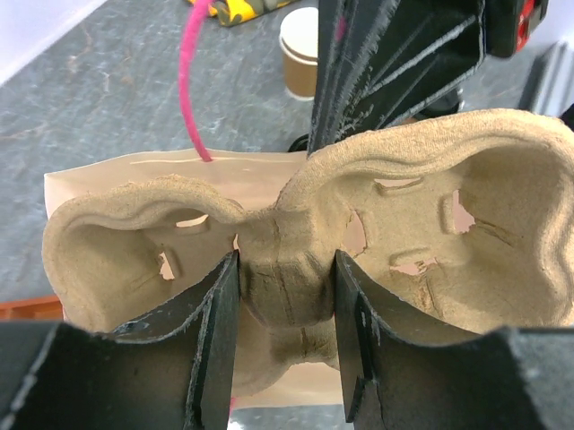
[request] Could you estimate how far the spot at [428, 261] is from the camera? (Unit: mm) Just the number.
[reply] 155
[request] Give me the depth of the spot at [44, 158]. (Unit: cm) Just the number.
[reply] 47.4
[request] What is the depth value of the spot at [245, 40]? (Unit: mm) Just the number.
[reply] 592
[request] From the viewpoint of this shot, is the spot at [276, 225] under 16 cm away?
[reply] Yes
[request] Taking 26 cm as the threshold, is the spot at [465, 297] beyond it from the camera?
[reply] No
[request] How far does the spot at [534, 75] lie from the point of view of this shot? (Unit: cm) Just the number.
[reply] 63.6
